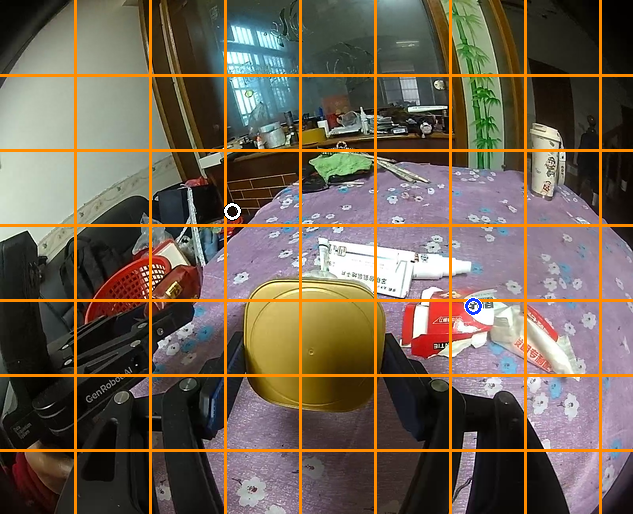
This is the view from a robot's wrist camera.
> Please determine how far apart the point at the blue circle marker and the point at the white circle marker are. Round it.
The distance of the point at the blue circle marker from the point at the white circle marker is about 52 inches.
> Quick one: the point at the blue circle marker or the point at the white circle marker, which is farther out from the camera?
Between the point at the white circle marker and the point at the blue circle marker, the greater distance from the camera belongs to the point at the white circle marker.
